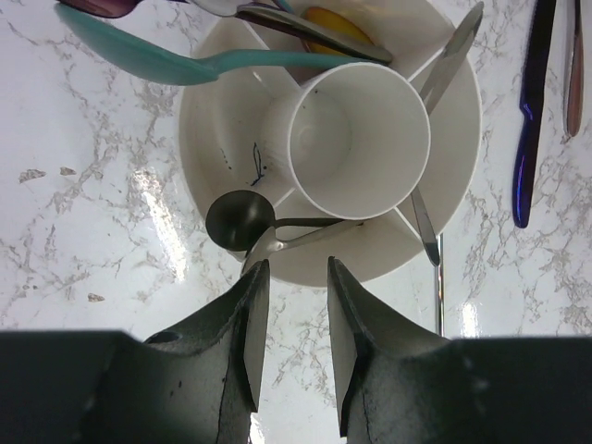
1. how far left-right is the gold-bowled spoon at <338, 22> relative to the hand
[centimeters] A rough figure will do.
Right: 2 cm.
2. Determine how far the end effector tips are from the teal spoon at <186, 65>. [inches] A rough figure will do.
3 in.
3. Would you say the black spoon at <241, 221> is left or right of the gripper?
Left.
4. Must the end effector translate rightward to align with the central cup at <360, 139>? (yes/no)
Yes.
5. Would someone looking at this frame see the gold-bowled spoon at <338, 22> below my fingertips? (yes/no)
No.
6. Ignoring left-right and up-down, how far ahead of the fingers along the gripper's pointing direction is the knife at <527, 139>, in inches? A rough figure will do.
6 in.
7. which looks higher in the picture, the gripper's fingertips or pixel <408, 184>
Pixel <408, 184>.
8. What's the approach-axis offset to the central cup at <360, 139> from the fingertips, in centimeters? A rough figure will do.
10 cm.
